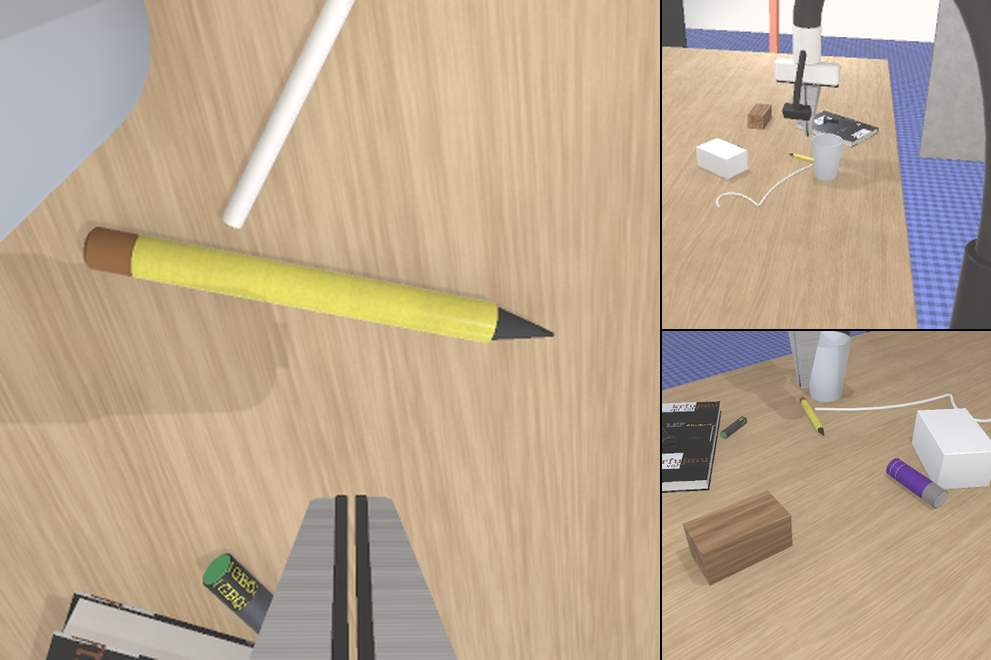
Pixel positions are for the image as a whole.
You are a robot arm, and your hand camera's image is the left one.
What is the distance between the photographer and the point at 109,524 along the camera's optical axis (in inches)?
6.83

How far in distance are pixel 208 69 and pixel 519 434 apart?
0.357 ft

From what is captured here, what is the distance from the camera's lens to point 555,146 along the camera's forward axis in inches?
4.75

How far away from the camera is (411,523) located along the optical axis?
0.17 m

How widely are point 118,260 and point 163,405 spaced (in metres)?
0.04

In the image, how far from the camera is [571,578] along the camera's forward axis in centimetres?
17.4

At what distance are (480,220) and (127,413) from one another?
0.10m

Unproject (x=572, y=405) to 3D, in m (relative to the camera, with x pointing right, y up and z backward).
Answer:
(0.059, -0.018, -0.148)

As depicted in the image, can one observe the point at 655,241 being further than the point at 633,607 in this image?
No

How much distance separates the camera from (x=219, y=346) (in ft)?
0.48

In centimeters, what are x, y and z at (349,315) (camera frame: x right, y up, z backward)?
(0.4, 0.3, -13.1)

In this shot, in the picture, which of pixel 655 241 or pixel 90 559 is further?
pixel 90 559

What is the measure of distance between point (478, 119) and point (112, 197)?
3.00 inches

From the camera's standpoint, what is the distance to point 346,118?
0.12 metres

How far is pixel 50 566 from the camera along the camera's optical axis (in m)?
0.18

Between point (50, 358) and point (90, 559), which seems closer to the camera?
point (50, 358)

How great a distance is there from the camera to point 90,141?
93 mm
